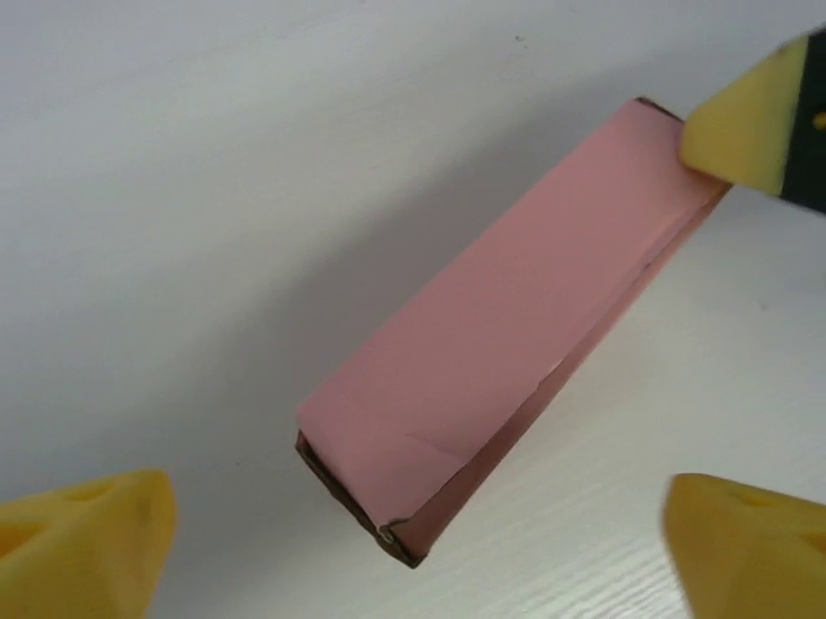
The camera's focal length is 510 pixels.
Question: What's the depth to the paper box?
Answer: 14.9 cm

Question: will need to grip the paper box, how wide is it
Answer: 4.9 cm

